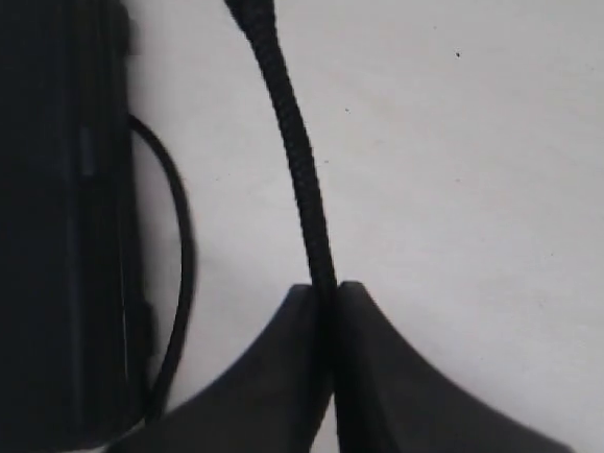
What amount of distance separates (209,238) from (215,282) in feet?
0.08

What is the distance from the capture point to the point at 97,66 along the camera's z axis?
0.26 m

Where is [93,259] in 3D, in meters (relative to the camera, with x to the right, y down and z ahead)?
(-0.089, 0.014, 0.224)

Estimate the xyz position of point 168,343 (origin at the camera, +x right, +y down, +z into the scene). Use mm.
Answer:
(-69, 61, 274)

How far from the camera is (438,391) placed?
73 mm

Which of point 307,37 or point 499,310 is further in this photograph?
point 307,37

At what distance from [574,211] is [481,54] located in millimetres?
97

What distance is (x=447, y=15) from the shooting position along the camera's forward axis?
0.28m

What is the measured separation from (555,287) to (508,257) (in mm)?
25

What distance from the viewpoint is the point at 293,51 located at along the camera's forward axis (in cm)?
29.7

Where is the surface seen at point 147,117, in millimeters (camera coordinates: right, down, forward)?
(-91, -64, 303)

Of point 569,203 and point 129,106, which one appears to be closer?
point 569,203

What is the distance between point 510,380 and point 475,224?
0.247ft

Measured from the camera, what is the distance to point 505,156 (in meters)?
0.27

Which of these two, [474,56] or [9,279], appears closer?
[9,279]

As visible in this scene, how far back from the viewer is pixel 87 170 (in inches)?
8.99

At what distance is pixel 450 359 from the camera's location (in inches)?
9.89

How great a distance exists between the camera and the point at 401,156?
0.27 m

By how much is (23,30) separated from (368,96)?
17.6cm

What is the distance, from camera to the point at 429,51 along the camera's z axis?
0.28 meters

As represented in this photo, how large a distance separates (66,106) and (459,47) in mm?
205
